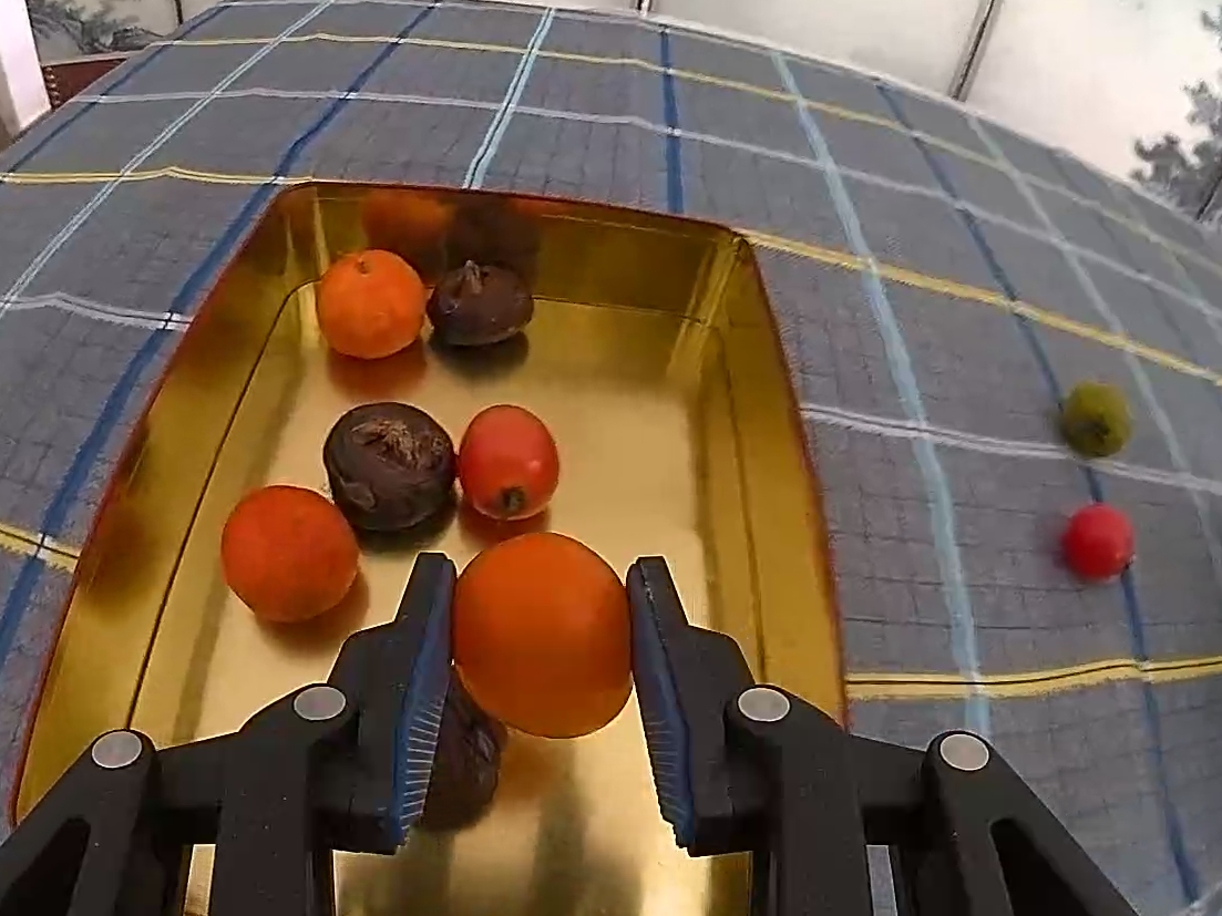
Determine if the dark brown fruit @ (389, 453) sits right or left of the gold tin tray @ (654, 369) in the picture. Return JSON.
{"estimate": "left"}
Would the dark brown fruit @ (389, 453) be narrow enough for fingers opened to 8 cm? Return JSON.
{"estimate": true}
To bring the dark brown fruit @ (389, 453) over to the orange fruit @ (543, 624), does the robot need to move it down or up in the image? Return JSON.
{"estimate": "down"}
